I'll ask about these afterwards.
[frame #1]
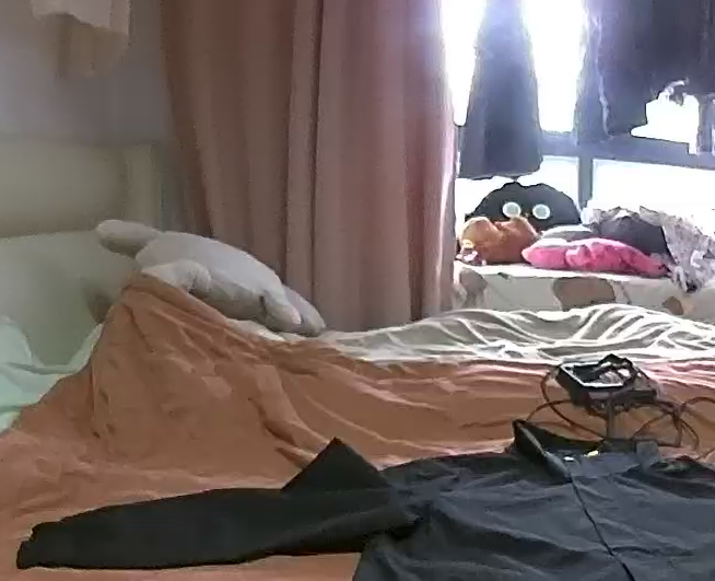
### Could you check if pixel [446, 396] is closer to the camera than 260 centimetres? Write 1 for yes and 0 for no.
1

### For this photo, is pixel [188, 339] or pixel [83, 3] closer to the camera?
pixel [188, 339]

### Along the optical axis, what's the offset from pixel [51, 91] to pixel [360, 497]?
-98.4 centimetres

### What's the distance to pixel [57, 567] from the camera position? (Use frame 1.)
65.9 centimetres

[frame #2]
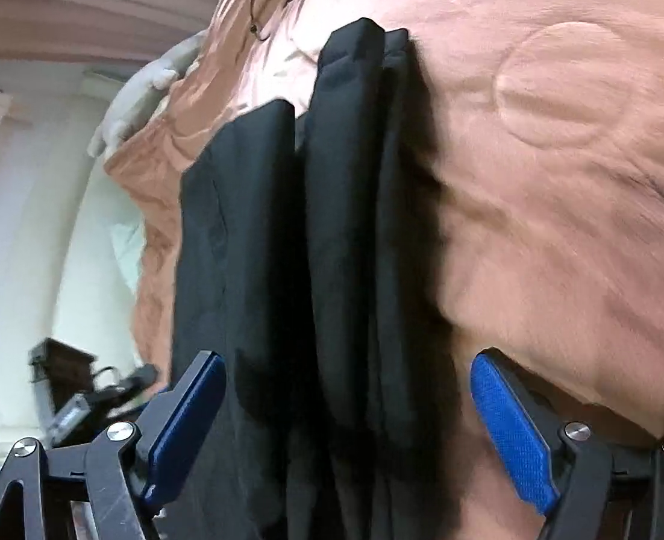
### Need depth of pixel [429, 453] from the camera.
10.8 centimetres

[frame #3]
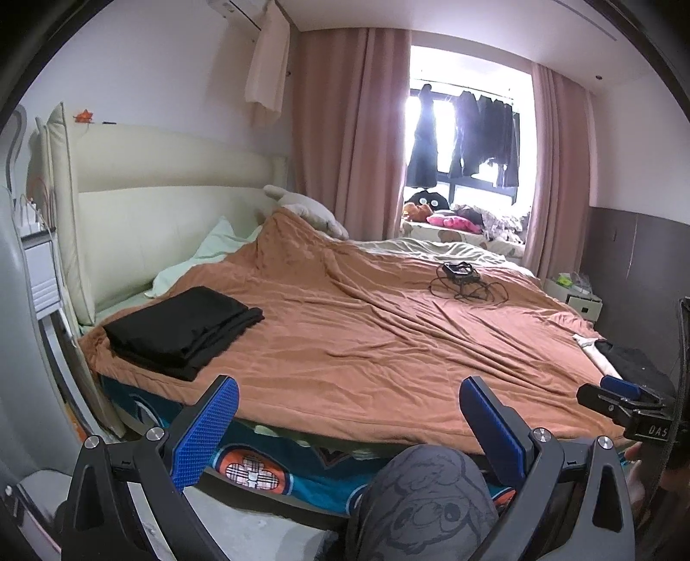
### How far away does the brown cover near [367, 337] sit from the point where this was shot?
66.8 centimetres

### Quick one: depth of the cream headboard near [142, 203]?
73.0 centimetres

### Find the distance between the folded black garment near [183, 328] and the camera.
49.0 centimetres

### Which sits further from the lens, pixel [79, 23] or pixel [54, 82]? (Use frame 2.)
pixel [54, 82]

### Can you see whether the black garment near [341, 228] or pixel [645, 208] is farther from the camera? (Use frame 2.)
the black garment near [341, 228]

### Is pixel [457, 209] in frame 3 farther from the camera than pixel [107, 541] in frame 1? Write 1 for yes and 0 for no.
1

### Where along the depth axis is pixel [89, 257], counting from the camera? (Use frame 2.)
124.2 centimetres

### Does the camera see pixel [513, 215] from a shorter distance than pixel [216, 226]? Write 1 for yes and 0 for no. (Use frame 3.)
0

